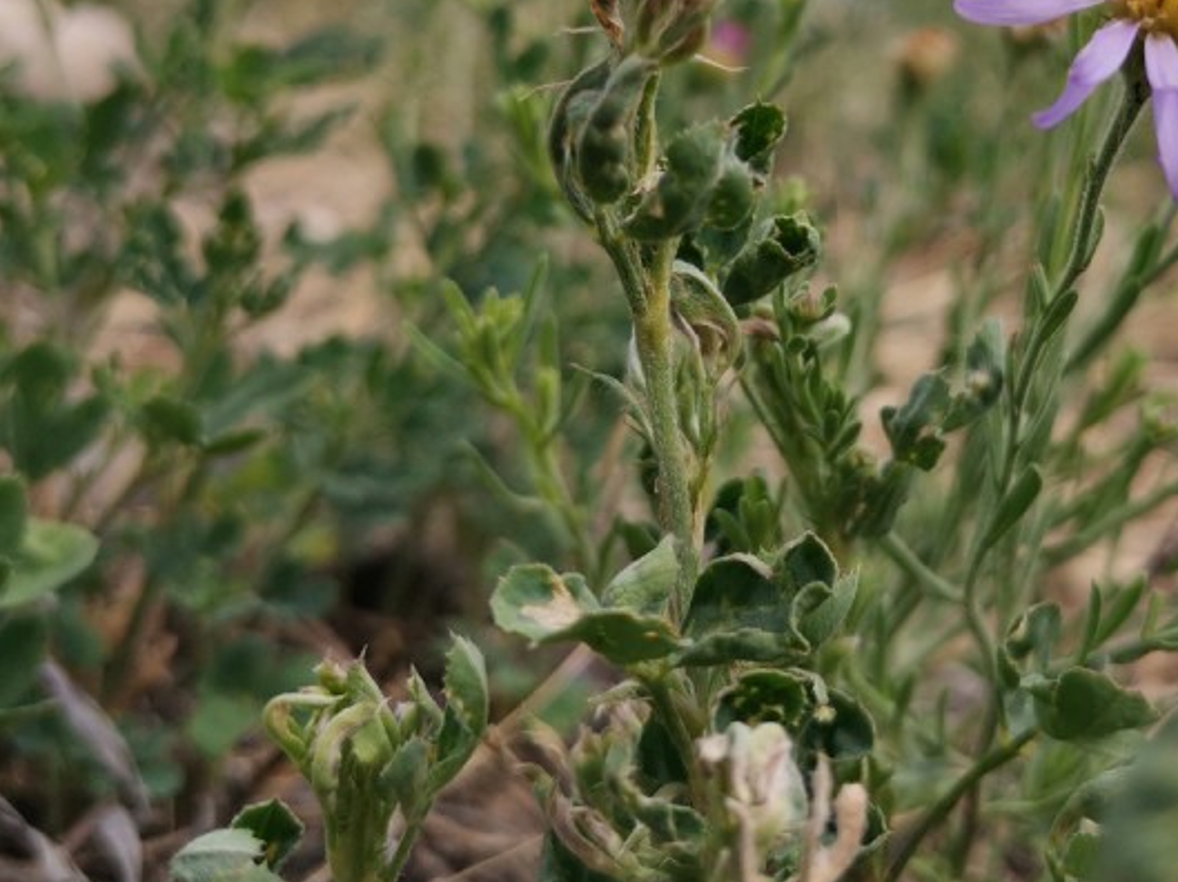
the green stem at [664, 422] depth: 5.0in.
